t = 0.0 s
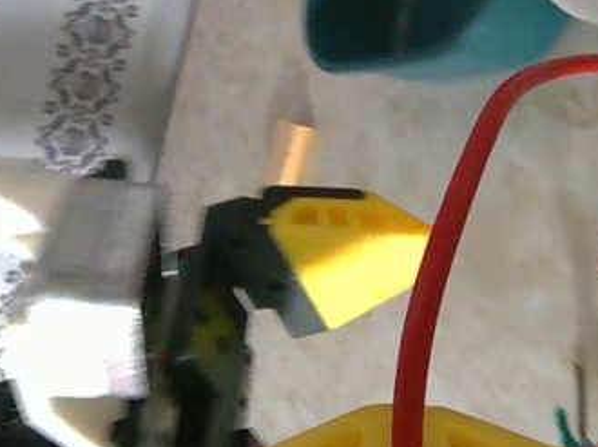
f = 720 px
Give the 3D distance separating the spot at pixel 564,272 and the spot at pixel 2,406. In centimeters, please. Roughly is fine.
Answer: 23 cm
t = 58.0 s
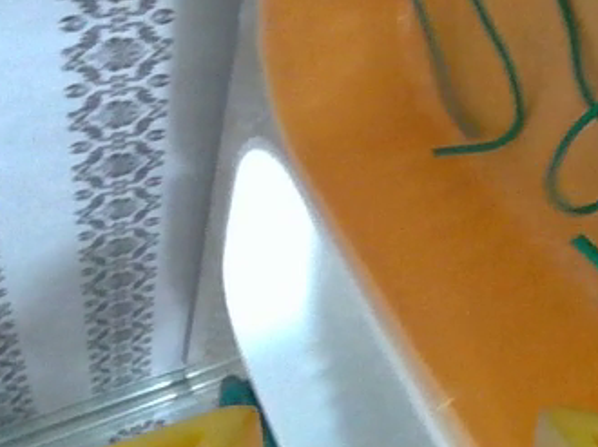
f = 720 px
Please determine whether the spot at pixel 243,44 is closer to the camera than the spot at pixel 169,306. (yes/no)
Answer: Yes
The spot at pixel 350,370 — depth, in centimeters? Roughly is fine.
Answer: 40 cm
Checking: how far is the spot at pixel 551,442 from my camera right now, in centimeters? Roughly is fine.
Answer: 8 cm
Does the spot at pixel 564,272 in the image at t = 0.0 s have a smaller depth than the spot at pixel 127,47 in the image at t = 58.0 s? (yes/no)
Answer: Yes
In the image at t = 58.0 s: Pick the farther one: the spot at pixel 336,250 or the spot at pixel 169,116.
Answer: The spot at pixel 169,116
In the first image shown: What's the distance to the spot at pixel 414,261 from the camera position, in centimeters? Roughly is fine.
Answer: 26 cm
